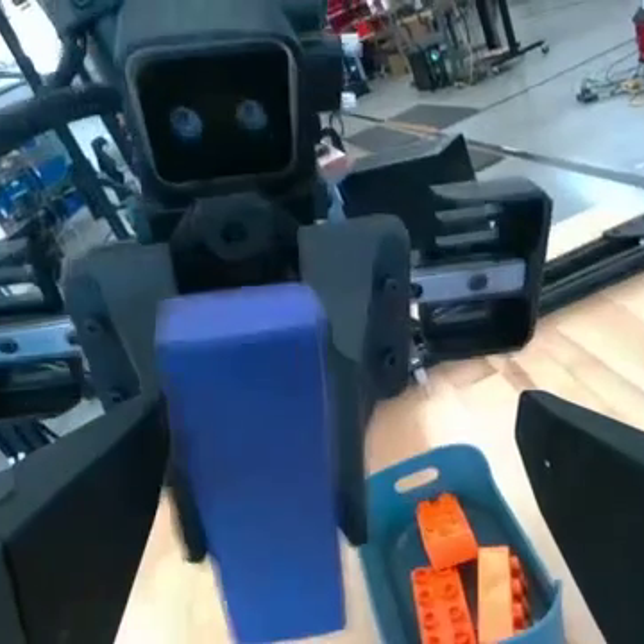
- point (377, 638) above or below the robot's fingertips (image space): below
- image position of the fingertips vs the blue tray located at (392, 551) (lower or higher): higher
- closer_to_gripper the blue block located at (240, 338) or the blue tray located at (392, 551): the blue block
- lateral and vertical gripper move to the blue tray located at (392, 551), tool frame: right: 6.0 cm, down: 25.6 cm
